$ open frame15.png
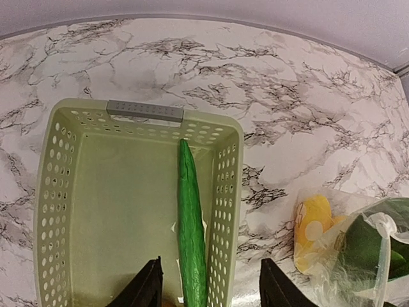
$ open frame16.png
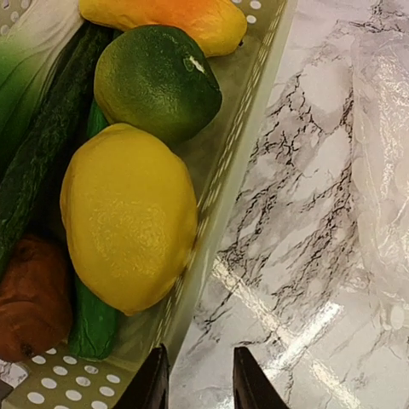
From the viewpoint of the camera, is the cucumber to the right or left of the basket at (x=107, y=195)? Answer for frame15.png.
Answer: right
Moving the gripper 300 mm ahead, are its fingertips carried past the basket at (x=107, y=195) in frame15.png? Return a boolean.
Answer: True
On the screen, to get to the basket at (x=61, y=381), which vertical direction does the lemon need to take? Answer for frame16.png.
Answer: down
